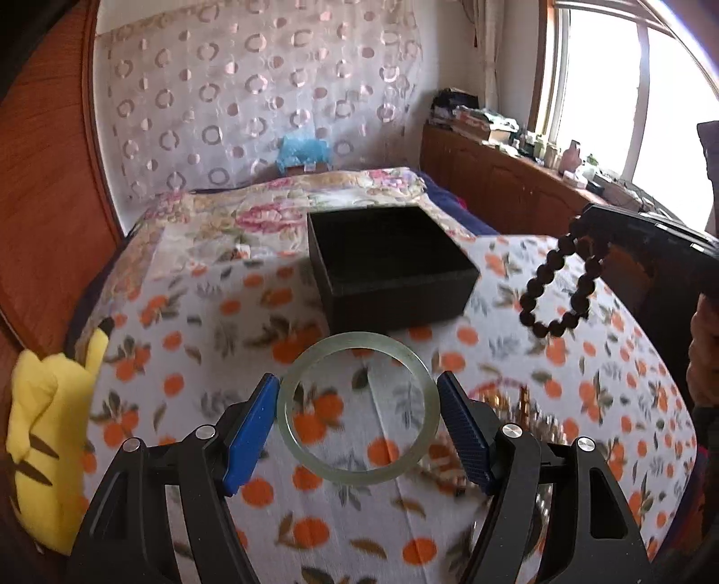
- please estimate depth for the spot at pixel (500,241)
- 14.5 inches
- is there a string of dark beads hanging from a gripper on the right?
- Yes, a dark beaded loop is hanging from the gripper on the right.
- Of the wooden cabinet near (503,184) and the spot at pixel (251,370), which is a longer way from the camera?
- the wooden cabinet near (503,184)
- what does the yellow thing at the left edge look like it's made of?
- soft plush fabric
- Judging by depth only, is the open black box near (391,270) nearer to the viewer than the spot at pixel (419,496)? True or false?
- false
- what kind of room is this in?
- It looks like a bedroom, with a bed by a window.
